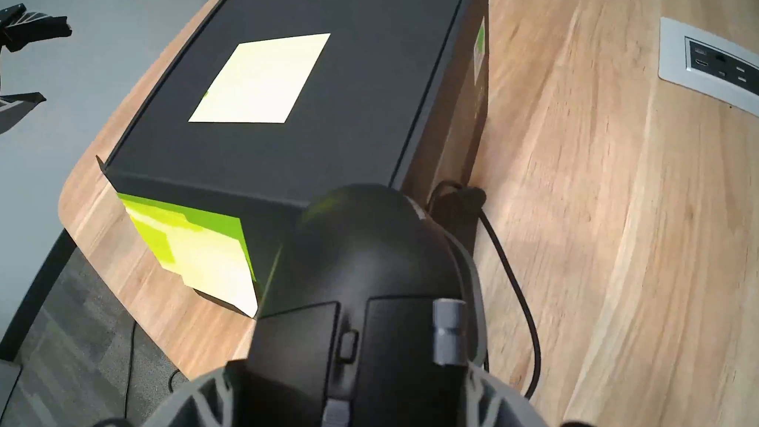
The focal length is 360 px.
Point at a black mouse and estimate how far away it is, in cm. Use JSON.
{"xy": [354, 375], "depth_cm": 9.3}
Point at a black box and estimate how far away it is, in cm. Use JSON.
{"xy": [390, 109], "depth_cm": 17.5}
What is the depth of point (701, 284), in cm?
22.5
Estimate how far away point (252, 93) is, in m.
0.216
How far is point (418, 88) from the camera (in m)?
0.175
